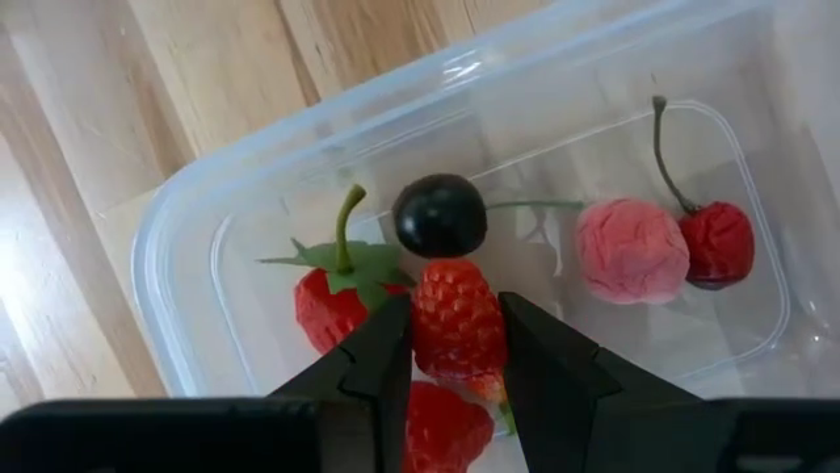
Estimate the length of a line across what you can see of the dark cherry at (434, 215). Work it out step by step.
Physical size: about 2.6 cm
Opposite edges: (394, 217), (485, 213)
Apparent size = sqrt((485 - 394)^2 + (217 - 213)^2) = 91 px
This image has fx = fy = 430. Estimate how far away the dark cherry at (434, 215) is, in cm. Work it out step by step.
Depth = focal length * physical size / apparent size = 430 * 2.6 / 91 = 12.3 cm
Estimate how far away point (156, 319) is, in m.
0.148
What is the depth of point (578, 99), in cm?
13.0
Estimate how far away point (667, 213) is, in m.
0.119
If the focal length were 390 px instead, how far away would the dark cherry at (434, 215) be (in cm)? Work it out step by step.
Depth = focal length * physical size / apparent size = 390 * 2.6 / 91 = 11.1 cm
